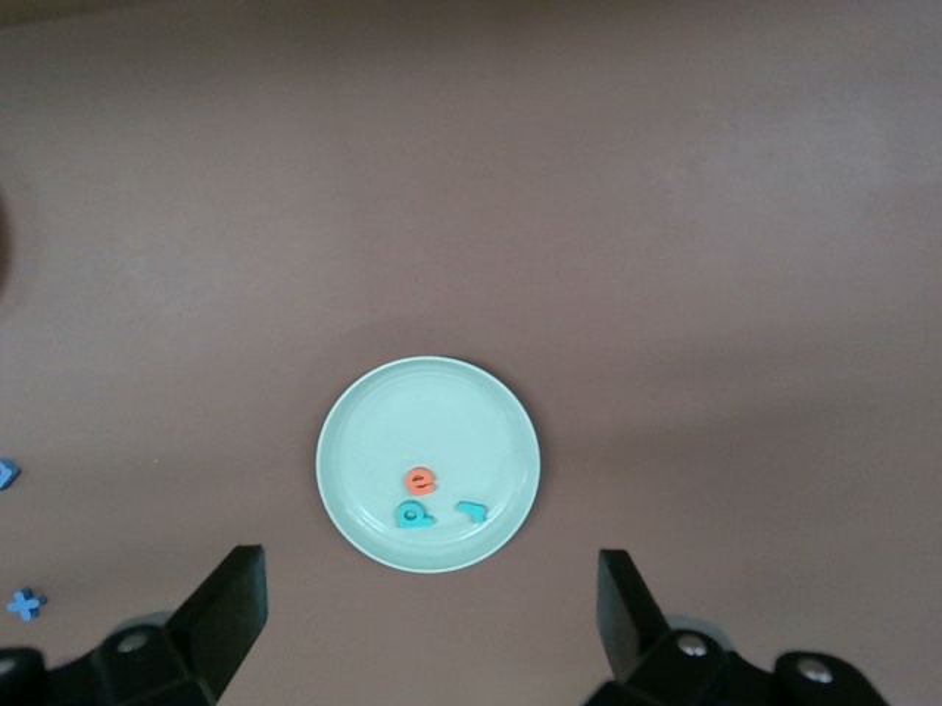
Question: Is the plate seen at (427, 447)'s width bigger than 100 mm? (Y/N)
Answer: Y

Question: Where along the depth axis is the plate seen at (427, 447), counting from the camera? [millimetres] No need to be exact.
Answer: Its depth is about 526 mm.

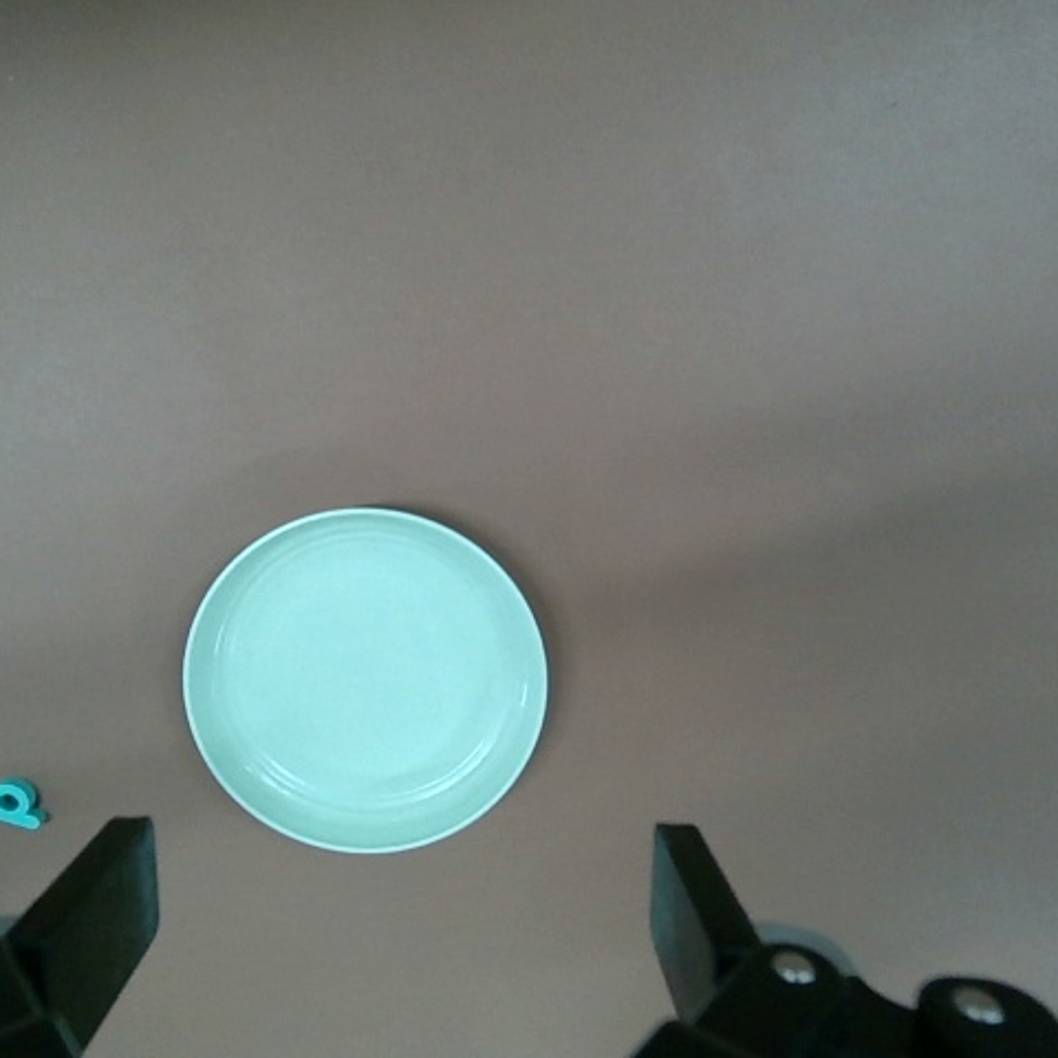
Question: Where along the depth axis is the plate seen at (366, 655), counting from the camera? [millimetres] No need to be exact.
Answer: Its depth is about 485 mm.

